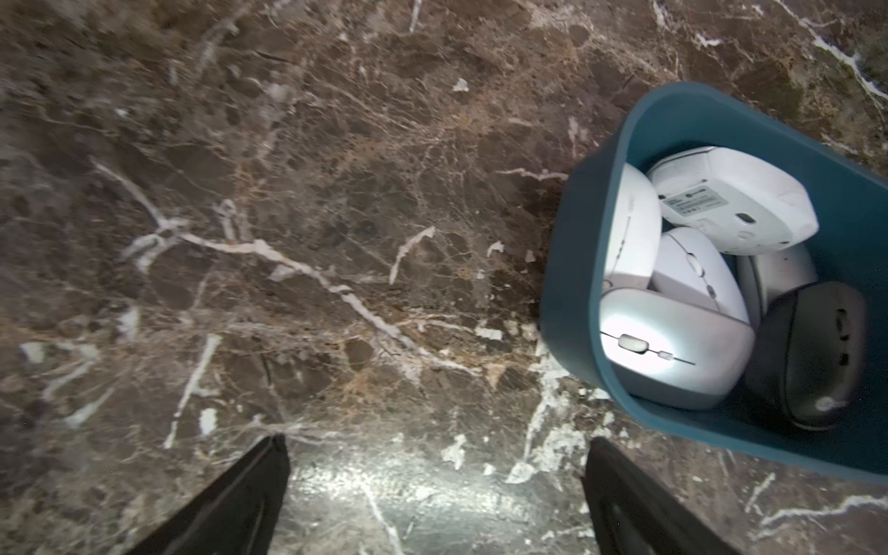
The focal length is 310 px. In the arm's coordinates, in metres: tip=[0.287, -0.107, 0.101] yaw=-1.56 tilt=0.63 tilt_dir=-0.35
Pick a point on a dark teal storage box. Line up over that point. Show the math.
Dark teal storage box: at (682, 116)
Where the gripper would land: (396, 387)
Offset right in the picture ≈ 0.151 m
Offset up in the picture ≈ 0.141 m
Picture right, in the arm's axes = (cos(yaw), sin(yaw)) = (cos(-1.56), sin(-1.56)) = (0.011, -1.000)
Picture up, in the arm's axes = (-sin(yaw), cos(yaw)) = (1.000, 0.011)
Move = offset right * picture right + offset up * picture up = 0.151 * (0.011, -1.000) + 0.141 * (1.000, 0.011) = (0.143, -0.149) m
Target = tip + move = (0.287, -0.107) + (0.143, -0.149) = (0.430, -0.256) m
Length of the move = sqrt(0.143^2 + (-0.149)^2) = 0.207 m
Lined up already (within 0.02 m)? 0.207 >= 0.02, so no
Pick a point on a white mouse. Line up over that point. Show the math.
White mouse: at (692, 276)
Where the gripper would land: (396, 387)
Offset right in the picture ≈ 0.187 m
Offset up in the picture ≈ 0.062 m
Picture right, in the arm's axes = (cos(yaw), sin(yaw)) = (cos(-1.56), sin(-1.56)) = (0.011, -1.000)
Picture up, in the arm's axes = (-sin(yaw), cos(yaw)) = (1.000, 0.011)
Move = offset right * picture right + offset up * picture up = 0.187 * (0.011, -1.000) + 0.062 * (1.000, 0.011) = (0.064, -0.186) m
Target = tip + move = (0.287, -0.107) + (0.064, -0.186) = (0.351, -0.293) m
Length of the move = sqrt(0.064^2 + (-0.186)^2) = 0.197 m
Lined up already (within 0.02 m)? 0.197 >= 0.02, so no
